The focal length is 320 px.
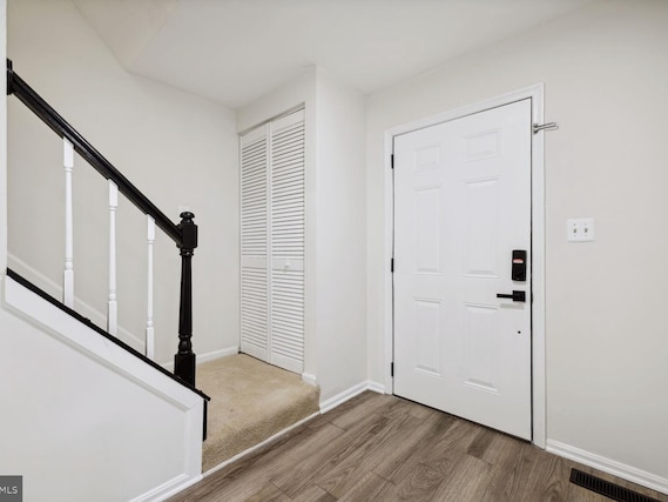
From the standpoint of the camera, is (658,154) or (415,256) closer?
(658,154)

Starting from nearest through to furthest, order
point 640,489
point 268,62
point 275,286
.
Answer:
point 640,489 < point 268,62 < point 275,286

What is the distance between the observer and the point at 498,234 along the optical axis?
2.08 meters

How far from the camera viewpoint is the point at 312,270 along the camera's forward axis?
91.8 inches

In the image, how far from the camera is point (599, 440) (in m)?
1.78

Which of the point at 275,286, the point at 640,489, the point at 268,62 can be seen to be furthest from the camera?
the point at 275,286

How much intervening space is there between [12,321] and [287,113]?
2151 mm

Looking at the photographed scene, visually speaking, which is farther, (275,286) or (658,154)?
(275,286)

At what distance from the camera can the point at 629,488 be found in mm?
1636

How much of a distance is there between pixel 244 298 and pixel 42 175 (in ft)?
5.64

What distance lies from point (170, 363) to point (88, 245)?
1.11m

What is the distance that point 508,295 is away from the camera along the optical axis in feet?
6.68

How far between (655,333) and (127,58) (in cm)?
354

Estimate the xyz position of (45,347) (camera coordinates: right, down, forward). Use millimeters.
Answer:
(-1093, 364, 1158)

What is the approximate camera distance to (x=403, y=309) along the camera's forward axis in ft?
8.28

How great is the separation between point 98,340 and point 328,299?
145 cm

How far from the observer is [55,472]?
1182 mm

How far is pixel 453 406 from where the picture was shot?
228 centimetres

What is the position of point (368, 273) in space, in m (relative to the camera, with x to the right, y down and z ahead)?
(0.28, 0.19, 2.73)

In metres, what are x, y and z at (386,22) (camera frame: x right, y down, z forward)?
(0.30, -1.32, 1.89)

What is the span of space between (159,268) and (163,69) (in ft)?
4.92

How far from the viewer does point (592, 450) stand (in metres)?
1.79

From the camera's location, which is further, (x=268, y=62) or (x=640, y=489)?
(x=268, y=62)
